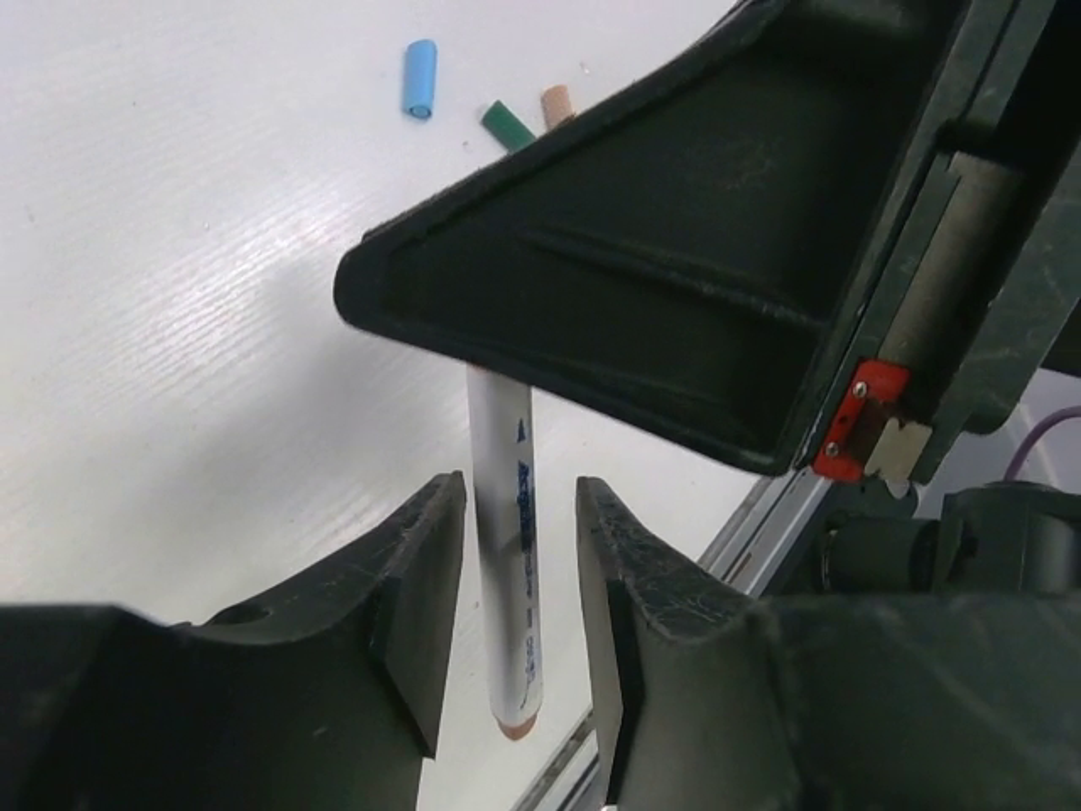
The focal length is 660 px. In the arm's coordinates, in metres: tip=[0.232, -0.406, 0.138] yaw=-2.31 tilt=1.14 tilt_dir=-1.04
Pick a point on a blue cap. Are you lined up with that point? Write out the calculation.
Blue cap: at (418, 93)
Where the gripper would land if it went straight down: (519, 486)
Gap right in the image ≈ 0.016 m, ignoring height (the point only appears left of the landing spot because of the viewpoint)
Gap up in the image ≈ 0.171 m
Image right, in the arm's axes = (cos(yaw), sin(yaw)) = (cos(-2.31), sin(-2.31)) = (-0.674, -0.739)
Image up, in the arm's axes = (-sin(yaw), cos(yaw)) = (0.739, -0.674)
Move = gap right · image right + gap up · image up = 0.016 · (-0.674, -0.739) + 0.171 · (0.739, -0.674) = (0.116, -0.127) m
Goal = tip + move = (0.232, -0.406) + (0.116, -0.127) = (0.348, -0.533) m
Distance to move = √(0.116² + (-0.127)²) = 0.172 m
Lined up (within 0.02 m)? 0.172 ≥ 0.02, so no
